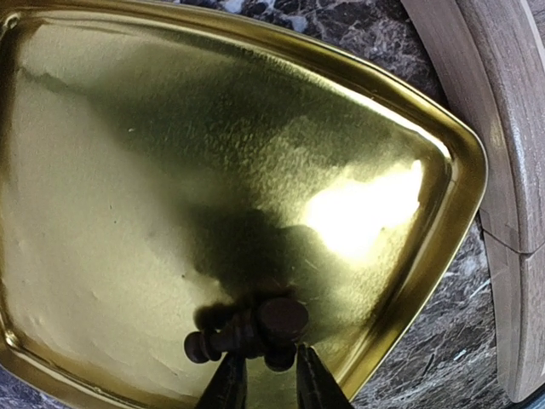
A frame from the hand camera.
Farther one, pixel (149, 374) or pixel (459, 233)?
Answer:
Comparing pixel (149, 374) with pixel (459, 233), the object at greater depth is pixel (149, 374).
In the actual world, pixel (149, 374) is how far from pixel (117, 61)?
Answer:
A straight line from pixel (149, 374) to pixel (117, 61) would be 0.121 m long.
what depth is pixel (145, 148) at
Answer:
The distance from the camera to pixel (145, 148) comes out to 0.078 m.
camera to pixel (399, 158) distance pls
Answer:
The camera is separated from pixel (399, 158) by 0.080 m.
